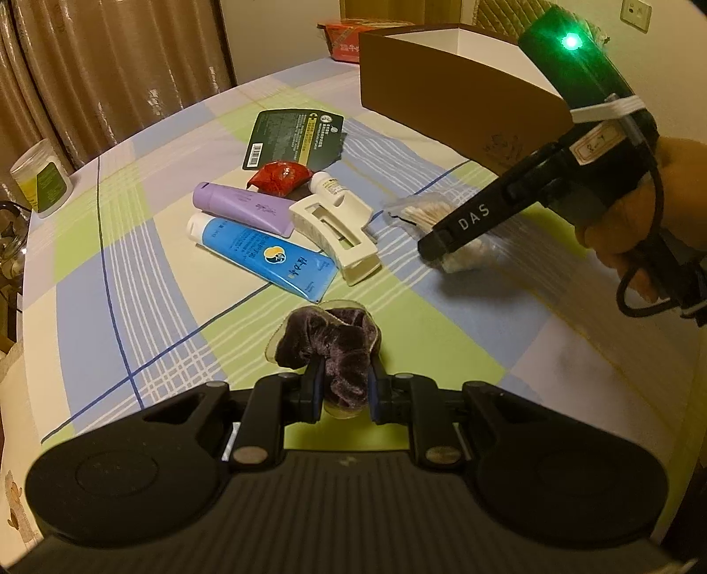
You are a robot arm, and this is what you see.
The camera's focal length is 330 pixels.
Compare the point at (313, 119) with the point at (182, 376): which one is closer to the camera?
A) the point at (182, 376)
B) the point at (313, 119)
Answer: A
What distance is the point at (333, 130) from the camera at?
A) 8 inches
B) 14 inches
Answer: B
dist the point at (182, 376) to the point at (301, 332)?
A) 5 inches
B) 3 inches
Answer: A
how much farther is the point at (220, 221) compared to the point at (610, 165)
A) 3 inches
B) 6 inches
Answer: B
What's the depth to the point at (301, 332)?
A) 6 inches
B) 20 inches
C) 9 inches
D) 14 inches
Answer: A
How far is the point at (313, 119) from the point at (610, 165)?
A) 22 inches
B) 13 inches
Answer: B
